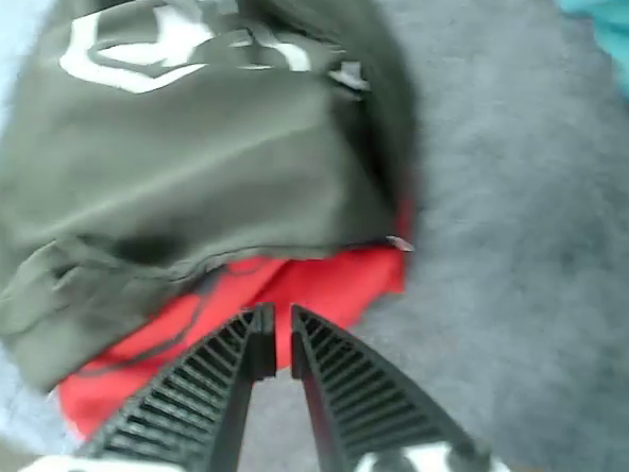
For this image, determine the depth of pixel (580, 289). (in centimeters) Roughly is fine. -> 23 cm.
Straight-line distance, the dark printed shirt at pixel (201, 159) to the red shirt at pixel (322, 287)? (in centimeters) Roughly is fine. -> 8 cm.
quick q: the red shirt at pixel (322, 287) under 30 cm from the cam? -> Yes.
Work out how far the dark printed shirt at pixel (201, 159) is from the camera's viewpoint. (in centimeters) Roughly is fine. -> 19 cm.
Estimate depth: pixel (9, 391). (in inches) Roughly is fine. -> 12 in.
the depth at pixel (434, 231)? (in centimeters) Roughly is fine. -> 25 cm.
